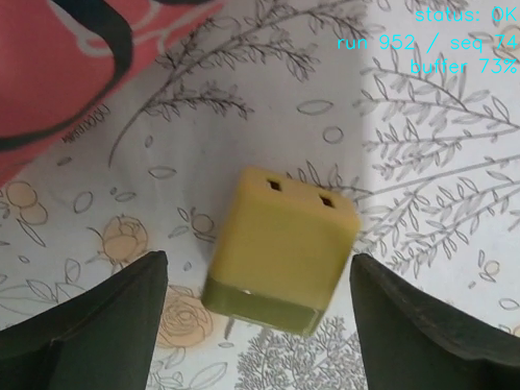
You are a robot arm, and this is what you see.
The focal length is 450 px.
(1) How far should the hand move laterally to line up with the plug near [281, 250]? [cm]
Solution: Close to 0.7 centimeters to the right.
